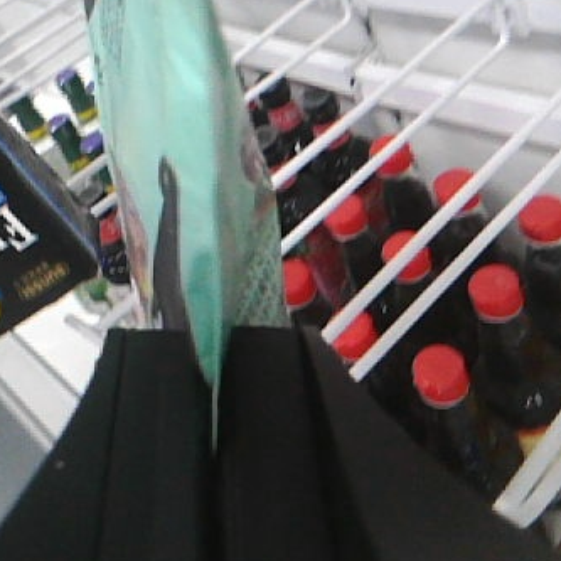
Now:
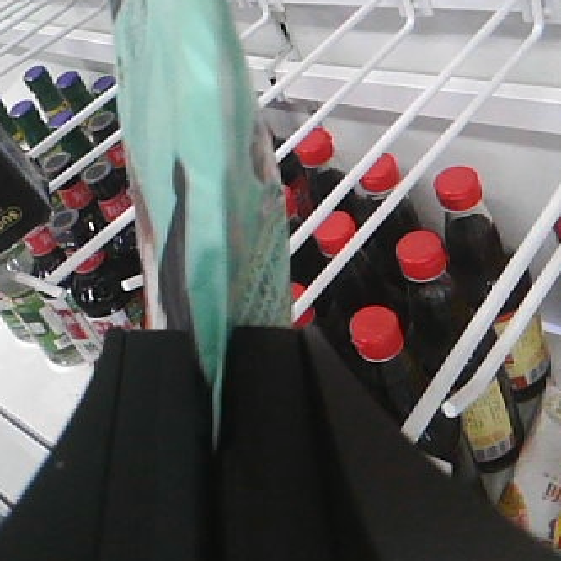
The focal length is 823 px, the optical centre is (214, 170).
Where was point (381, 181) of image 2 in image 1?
hidden
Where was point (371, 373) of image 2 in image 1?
[431, 415]
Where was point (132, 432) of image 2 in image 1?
on the gripper
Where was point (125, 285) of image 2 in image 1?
hidden
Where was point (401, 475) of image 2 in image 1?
on the gripper
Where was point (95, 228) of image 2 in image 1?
hidden
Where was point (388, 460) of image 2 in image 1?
on the gripper
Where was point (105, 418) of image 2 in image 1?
on the gripper
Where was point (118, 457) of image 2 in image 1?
on the gripper
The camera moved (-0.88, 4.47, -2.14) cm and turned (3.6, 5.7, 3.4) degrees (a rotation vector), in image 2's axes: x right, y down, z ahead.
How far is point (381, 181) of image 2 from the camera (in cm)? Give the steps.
Same point in image 1: hidden, so can't triangulate
Depth ≈ 65.0 cm
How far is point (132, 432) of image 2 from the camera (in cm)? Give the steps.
Same point in image 1: it moves with the camera, so can't triangulate
Depth ≈ 8.8 cm
